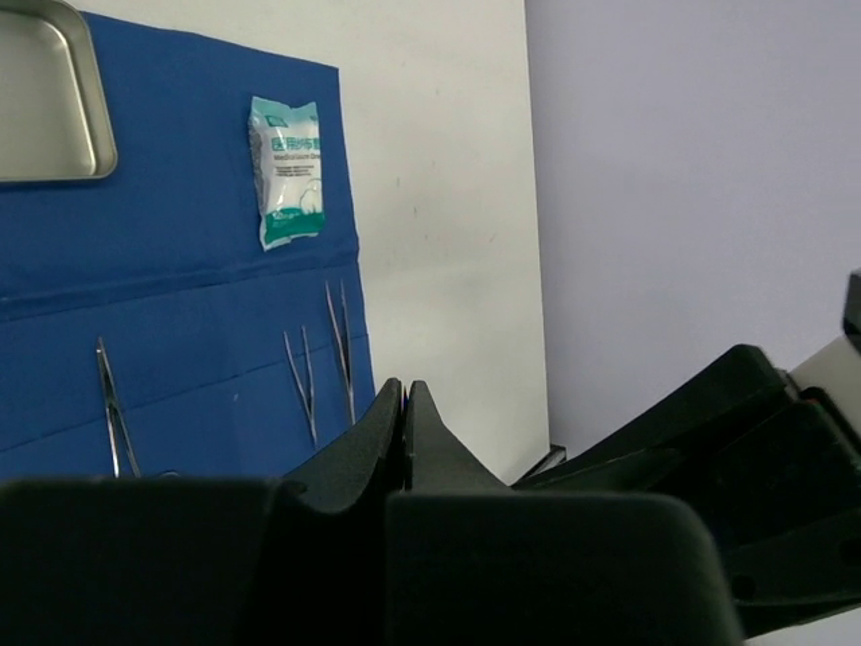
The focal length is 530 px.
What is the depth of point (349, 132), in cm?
45.5
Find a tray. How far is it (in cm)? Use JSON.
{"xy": [41, 93], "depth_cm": 28.0}
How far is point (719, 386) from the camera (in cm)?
19.6
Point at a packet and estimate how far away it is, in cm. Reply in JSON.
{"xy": [287, 172], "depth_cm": 37.5}
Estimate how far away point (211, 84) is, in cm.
35.5
